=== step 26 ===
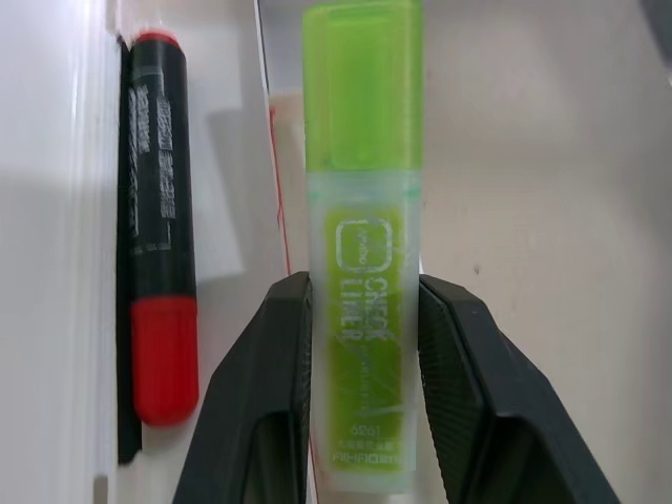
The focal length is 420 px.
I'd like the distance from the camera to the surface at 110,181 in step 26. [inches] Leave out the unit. 5.2
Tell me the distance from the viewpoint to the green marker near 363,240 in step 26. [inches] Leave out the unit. 3.6
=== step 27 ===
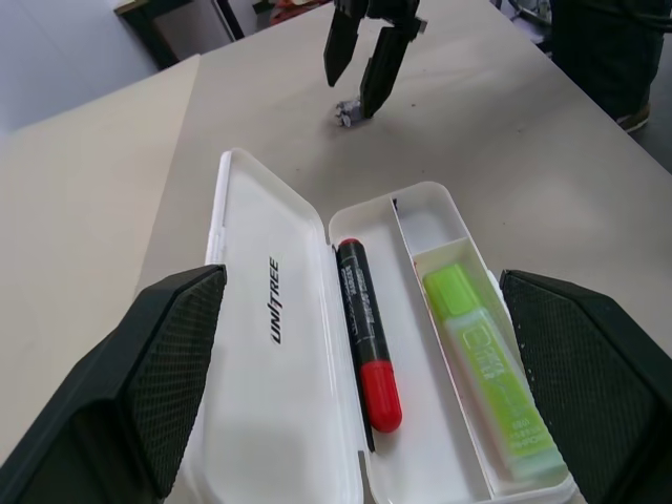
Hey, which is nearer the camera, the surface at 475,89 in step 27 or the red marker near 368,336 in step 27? red marker near 368,336 in step 27
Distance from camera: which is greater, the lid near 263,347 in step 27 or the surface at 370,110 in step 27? surface at 370,110 in step 27
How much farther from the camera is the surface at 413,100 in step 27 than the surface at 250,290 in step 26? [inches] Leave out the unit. 10.7
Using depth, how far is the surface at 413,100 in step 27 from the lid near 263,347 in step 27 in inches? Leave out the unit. 12.1
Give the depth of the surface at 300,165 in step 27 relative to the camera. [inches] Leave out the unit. 15.2
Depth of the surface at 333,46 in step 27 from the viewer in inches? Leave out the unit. 12.7
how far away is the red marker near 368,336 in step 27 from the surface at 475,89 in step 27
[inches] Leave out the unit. 10.5
